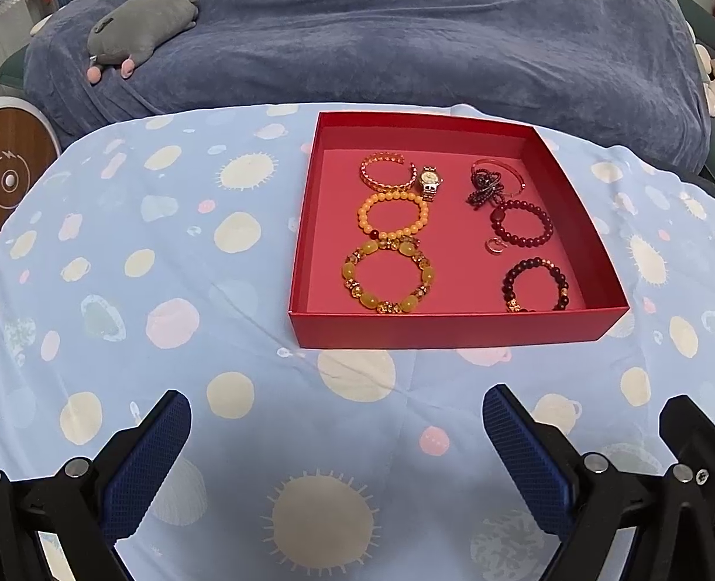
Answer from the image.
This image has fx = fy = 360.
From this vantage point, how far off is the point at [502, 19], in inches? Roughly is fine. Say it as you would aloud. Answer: thirty-three inches
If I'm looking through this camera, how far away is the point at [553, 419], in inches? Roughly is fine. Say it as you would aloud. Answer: eight inches
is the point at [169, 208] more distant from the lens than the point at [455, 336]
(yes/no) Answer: yes
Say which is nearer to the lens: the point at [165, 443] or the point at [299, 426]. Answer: the point at [165, 443]
